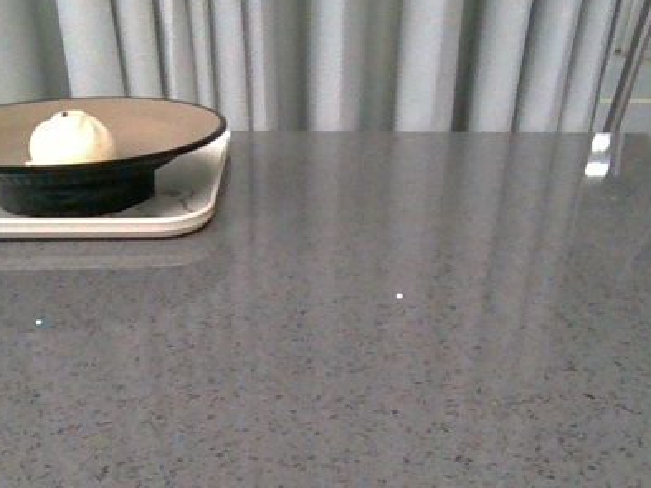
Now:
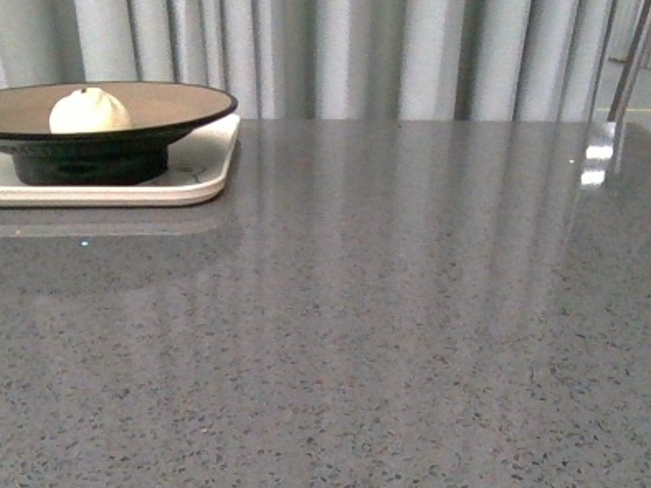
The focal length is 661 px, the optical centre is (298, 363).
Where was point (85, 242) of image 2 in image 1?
[70, 277]
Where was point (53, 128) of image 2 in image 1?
[33, 157]
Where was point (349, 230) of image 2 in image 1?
[345, 262]
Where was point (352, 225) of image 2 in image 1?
[348, 256]
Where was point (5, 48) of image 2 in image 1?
out of view
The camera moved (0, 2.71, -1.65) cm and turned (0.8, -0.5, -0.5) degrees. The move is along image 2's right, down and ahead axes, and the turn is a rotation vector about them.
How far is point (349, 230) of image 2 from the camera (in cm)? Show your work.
In image 1: (345, 262)
Lens distortion: small
Without the rotation = (345, 262) rotated by (-0.8, 0.5, 0.5) degrees = (352, 272)
Shift in y = 272 − 230 = 42 px
Pixels from centre = 272 − 363 = -91 px
Depth = (focal length × move down − pixels from centre × move ahead) ÷ shift = (661 × 2.71 − (-91) × (-1.65)) ÷ 42 = (1791.31 − 150.15) ÷ 42 = 1641.16 ÷ 42 = 39.1 cm
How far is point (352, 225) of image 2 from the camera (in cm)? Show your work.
In image 1: (348, 256)
Lens distortion: small
Without the rotation = (348, 256) rotated by (-0.8, 0.5, 0.5) degrees = (355, 266)
Shift in y = 266 − 225 = 41 px
Pixels from centre = 266 − 363 = -97 px
Depth = (focal length × move down − pixels from centre × move ahead) ÷ shift = (661 × 2.71 − (-97) × (-1.65)) ÷ 41 = (1791.31 − 160.05) ÷ 41 = 1631.26 ÷ 41 = 39.8 cm
